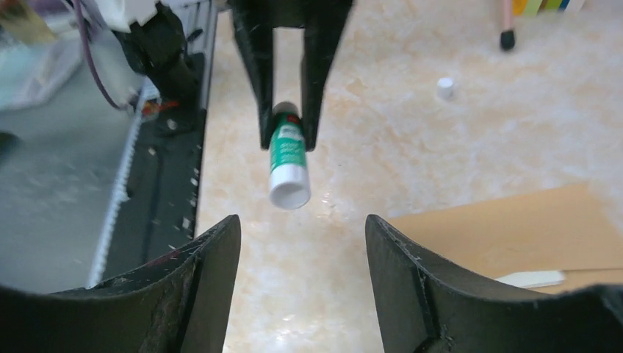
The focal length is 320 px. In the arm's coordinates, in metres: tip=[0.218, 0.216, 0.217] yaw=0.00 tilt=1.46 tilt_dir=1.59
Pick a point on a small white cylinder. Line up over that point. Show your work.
Small white cylinder: at (444, 84)
Where the gripper would land: (337, 312)
Error right in the picture ≈ 0.162 m
Error up in the picture ≈ 0.280 m
Picture right, in the arm's axes = (cos(yaw), sin(yaw)) = (cos(0.00), sin(0.00)) = (1.000, 0.000)
Picture up, in the arm's axes = (-sin(yaw), cos(yaw)) = (0.000, 1.000)
Move = error right * picture right + error up * picture up = 0.162 * (1.000, 0.000) + 0.280 * (0.000, 1.000) = (0.162, 0.280) m
Goal = tip + move = (0.218, 0.216) + (0.162, 0.280) = (0.380, 0.496) m
Length of the move = sqrt(0.162^2 + 0.280^2) = 0.323 m
Already lined up (within 0.02 m)? 0.323 >= 0.02, so no
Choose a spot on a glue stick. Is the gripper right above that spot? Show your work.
Glue stick: at (291, 191)
Where the gripper would land: (337, 312)
Error right in the picture ≈ -0.004 m
Error up in the picture ≈ 0.011 m
Picture right, in the arm's axes = (cos(yaw), sin(yaw)) = (cos(0.00), sin(0.00)) = (1.000, 0.000)
Picture up, in the arm's axes = (-sin(yaw), cos(yaw)) = (0.000, 1.000)
Move = error right * picture right + error up * picture up = -0.004 * (1.000, 0.000) + 0.011 * (0.000, 1.000) = (-0.004, 0.011) m
Goal = tip + move = (0.218, 0.216) + (-0.004, 0.011) = (0.214, 0.227) m
Length of the move = sqrt((-0.004)^2 + 0.011^2) = 0.012 m
Lined up (within 0.02 m)? 0.012 < 0.02, so yes
